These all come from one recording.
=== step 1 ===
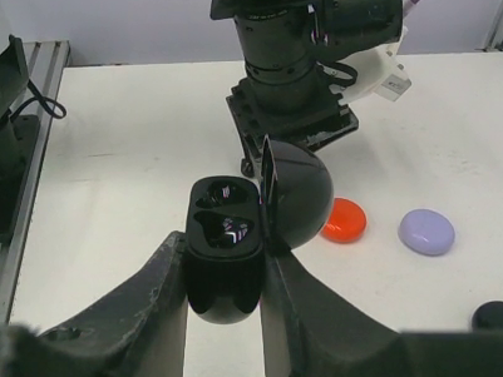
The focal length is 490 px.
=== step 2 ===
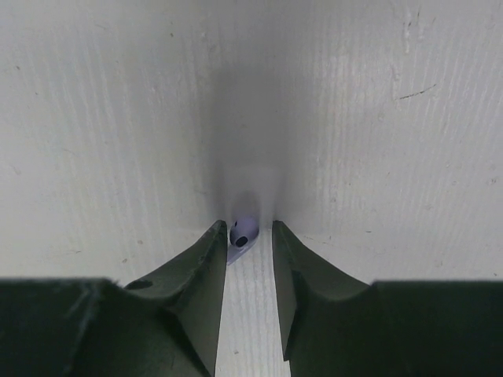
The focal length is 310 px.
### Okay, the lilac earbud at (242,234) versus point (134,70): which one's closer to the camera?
point (134,70)

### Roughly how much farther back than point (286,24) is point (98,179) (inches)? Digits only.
1.3

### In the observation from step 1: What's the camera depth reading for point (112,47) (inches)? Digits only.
30.0

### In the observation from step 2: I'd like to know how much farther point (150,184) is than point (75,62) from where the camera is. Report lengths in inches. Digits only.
0.9

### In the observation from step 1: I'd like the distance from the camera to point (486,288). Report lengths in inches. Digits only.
17.2

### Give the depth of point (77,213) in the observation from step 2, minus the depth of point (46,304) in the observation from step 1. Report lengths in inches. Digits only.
-9.4

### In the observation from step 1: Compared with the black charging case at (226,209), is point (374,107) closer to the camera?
No.

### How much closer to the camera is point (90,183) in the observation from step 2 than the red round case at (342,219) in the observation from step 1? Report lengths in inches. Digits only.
12.4

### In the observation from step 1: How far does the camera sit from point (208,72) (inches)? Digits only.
27.1

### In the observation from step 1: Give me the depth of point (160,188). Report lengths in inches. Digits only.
19.9

